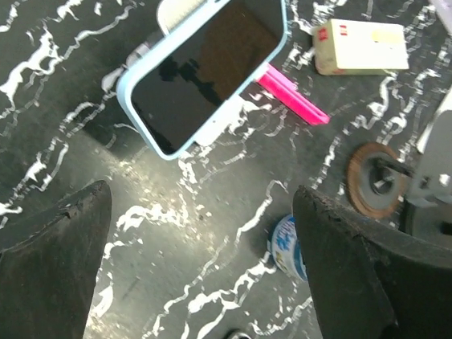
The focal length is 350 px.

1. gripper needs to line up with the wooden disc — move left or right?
right
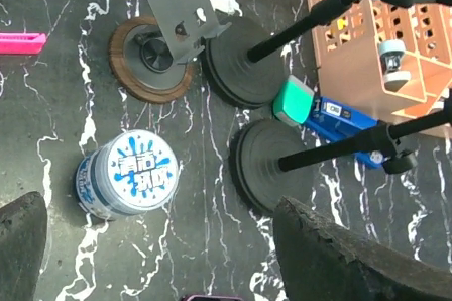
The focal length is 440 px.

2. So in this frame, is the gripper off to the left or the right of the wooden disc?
right
